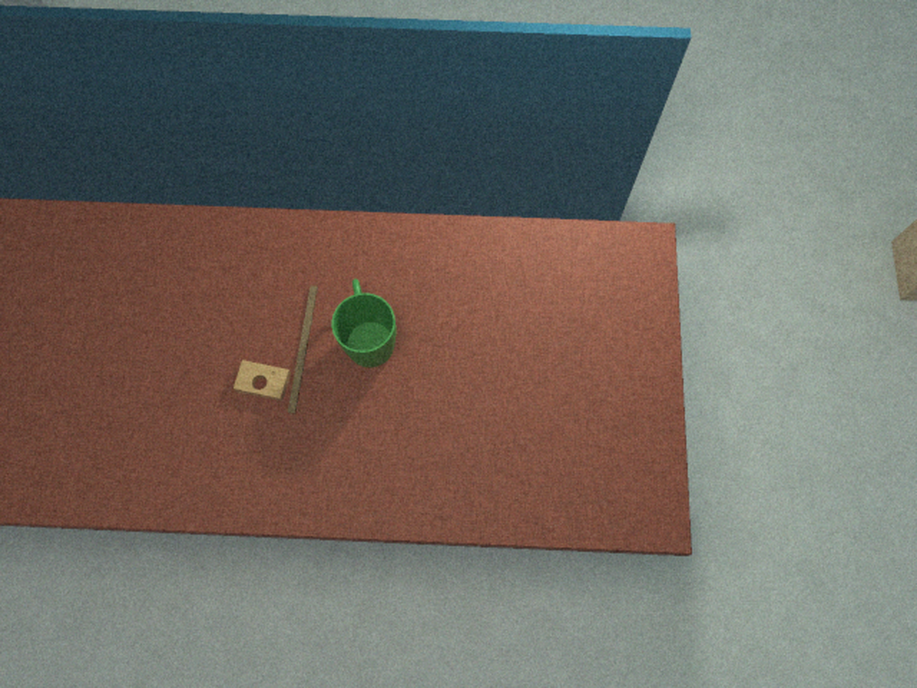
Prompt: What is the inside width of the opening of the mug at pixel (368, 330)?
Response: 8.4 cm.

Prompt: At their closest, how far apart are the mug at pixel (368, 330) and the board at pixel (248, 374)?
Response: 8.7 cm.

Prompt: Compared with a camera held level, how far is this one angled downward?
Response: 71°.

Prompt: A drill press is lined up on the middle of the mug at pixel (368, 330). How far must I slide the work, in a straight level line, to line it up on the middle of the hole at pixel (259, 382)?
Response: 17.2 cm.

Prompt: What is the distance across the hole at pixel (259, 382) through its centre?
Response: 2.3 cm.

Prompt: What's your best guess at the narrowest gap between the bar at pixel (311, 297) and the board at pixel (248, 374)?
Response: 0.7 cm.

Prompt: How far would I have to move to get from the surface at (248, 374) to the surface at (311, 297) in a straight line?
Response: 15.4 cm.

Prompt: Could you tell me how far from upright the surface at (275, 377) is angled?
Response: 90°.

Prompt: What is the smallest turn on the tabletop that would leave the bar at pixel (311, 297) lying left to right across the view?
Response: 84°.

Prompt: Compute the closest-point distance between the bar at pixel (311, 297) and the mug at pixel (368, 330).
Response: 5.8 cm.

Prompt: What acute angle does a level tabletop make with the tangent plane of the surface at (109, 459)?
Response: 0°.

